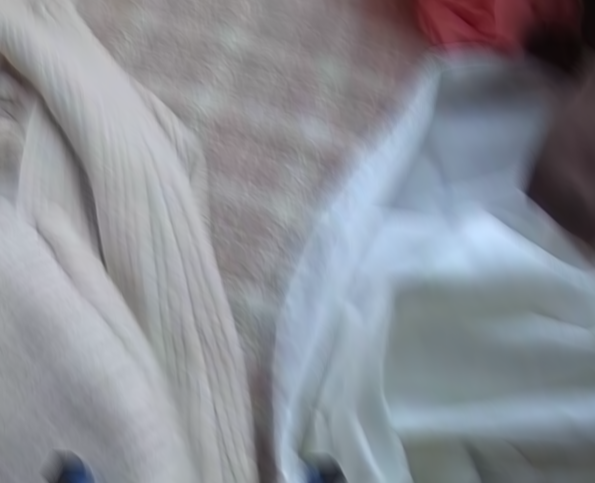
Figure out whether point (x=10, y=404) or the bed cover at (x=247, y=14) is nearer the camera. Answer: point (x=10, y=404)
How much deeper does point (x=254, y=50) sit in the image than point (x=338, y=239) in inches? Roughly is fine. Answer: 2
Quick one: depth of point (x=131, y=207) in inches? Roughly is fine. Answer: 6
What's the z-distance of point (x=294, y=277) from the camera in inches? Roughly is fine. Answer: 7
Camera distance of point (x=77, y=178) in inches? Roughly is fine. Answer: 7
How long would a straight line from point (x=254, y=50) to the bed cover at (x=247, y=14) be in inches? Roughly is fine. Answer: 1
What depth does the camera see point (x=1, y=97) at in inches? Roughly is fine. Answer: 8
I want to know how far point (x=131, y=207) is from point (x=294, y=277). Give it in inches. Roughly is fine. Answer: 2
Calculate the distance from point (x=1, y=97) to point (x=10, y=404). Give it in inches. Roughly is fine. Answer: 5
